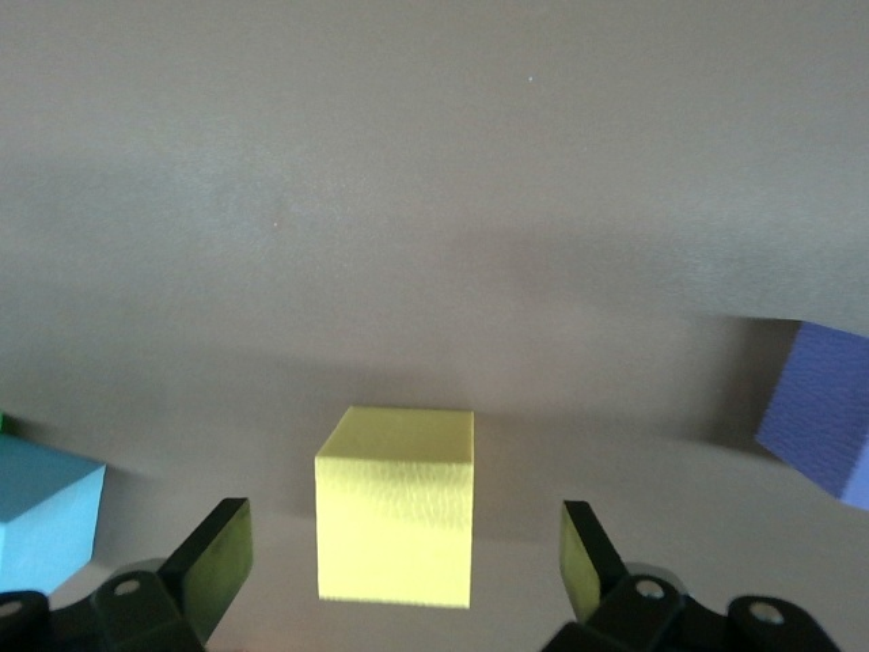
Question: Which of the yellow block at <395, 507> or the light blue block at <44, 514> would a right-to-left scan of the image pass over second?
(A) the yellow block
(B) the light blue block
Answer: (B)

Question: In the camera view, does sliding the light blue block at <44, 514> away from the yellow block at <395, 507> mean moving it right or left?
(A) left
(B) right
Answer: (A)

